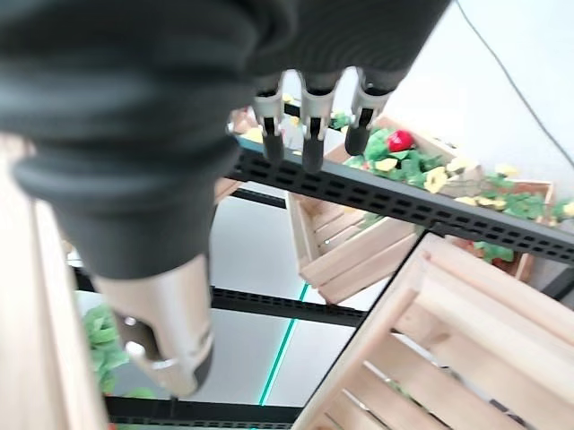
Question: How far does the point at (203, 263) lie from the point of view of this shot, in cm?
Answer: 7.5 centimeters.

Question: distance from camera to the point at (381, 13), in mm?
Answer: 60 millimeters.

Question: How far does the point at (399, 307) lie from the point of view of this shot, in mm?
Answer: 201 millimeters.

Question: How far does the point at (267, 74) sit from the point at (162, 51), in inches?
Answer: 1.3 inches.

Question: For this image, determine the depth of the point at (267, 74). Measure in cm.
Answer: 6.9 centimeters.

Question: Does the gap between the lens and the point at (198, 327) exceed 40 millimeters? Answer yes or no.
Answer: Yes.

